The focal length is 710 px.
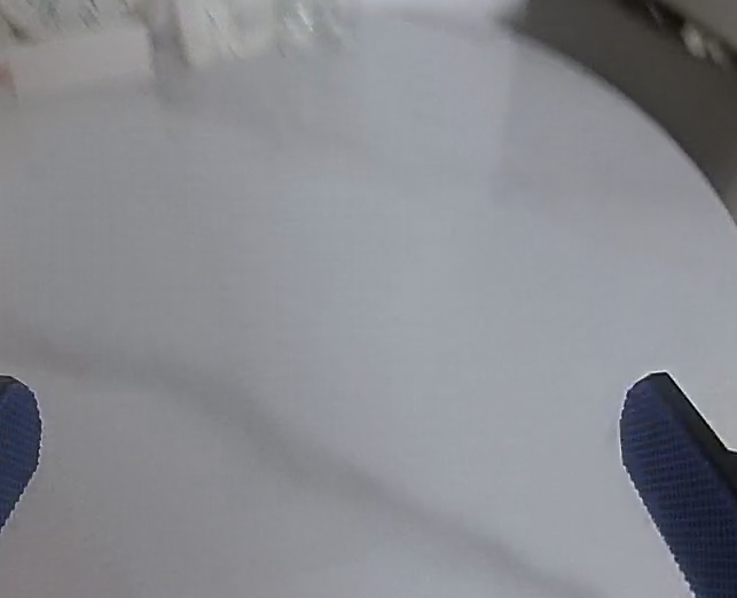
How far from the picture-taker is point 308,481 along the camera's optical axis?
20.07 inches

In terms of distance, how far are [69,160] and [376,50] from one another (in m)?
0.459

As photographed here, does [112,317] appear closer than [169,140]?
Yes

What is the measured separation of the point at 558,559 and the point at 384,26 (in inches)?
32.55

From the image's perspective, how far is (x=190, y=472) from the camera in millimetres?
507

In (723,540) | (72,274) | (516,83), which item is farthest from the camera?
(516,83)

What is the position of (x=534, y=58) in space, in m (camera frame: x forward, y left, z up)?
(0.974, -0.247, 0.344)

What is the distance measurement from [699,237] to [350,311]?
0.393 m

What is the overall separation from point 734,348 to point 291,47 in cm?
70.8

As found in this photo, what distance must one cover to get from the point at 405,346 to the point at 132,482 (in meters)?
0.250

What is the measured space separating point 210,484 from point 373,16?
2.636ft

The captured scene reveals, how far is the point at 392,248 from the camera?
2.243 ft

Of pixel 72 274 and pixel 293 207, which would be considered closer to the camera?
pixel 72 274

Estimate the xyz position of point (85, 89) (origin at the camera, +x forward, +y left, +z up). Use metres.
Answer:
(0.865, 0.380, 0.272)

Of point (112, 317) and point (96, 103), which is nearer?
point (112, 317)

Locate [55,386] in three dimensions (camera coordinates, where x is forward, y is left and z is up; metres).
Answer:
(0.549, 0.257, -0.080)

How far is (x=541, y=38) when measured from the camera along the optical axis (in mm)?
1006

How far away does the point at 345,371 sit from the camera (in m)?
0.581

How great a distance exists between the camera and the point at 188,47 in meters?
0.898

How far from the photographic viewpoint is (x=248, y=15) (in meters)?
0.920

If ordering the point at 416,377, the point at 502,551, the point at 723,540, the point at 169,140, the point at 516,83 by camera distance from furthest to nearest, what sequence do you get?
1. the point at 516,83
2. the point at 169,140
3. the point at 416,377
4. the point at 502,551
5. the point at 723,540

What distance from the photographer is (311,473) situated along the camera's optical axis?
0.514m

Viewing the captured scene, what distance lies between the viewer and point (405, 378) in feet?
1.896
